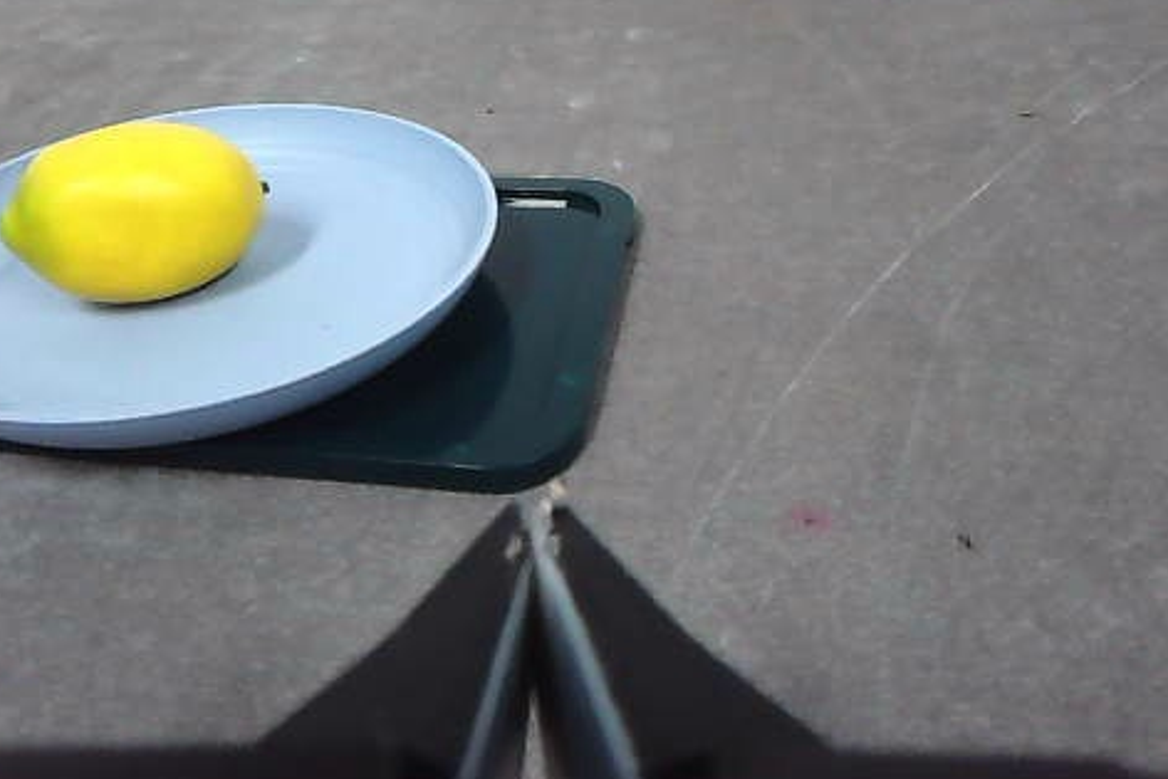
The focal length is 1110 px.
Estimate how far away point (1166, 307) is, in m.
0.345
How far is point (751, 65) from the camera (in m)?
0.517
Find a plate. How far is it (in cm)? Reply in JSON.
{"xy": [379, 221], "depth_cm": 39.4}
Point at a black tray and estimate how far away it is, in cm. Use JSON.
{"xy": [483, 409], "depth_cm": 31.7}
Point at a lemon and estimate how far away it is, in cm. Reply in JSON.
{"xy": [144, 208], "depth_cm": 33.5}
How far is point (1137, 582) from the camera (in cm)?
26.0
